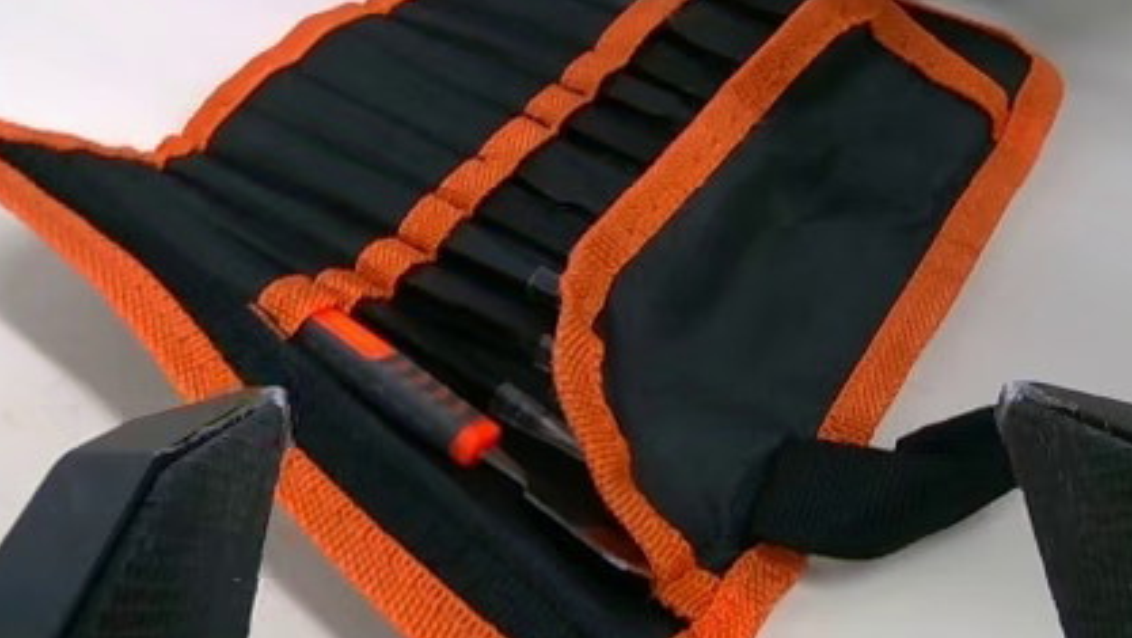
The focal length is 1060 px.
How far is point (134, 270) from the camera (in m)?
0.19
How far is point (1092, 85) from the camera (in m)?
0.24
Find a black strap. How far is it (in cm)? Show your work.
Pixel: (837, 500)
Edges: (872, 449), (890, 553)
Size in pixels = √((890 − 872)² + (553 − 449)²) = 106 px
True size ≈ 1.7 cm
Distance = focal length × true size / size in pixels = 1060 × 1.7 / 106 = 17.0 cm
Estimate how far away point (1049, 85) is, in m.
0.24
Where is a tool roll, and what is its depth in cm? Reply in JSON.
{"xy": [595, 223], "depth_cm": 21.2}
